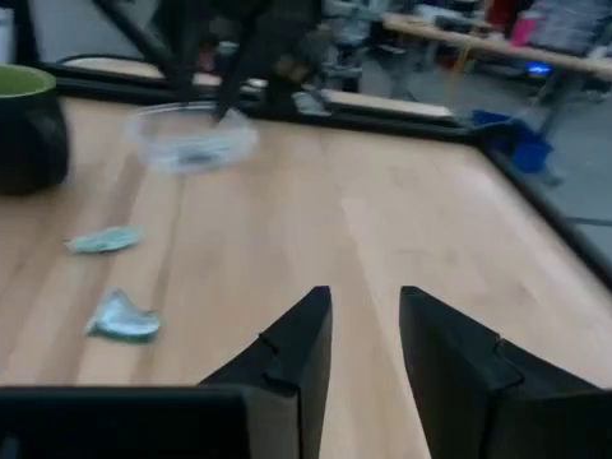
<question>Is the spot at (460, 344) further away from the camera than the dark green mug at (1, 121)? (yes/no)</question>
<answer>no</answer>
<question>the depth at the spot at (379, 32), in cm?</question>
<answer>around 211.3 cm</answer>
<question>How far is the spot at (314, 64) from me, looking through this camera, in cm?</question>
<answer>around 61.7 cm</answer>
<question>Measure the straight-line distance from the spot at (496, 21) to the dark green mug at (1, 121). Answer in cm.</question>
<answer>around 254.8 cm</answer>
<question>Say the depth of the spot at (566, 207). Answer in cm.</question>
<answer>around 240.5 cm</answer>
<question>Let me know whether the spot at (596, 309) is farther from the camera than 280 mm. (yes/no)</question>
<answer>yes</answer>
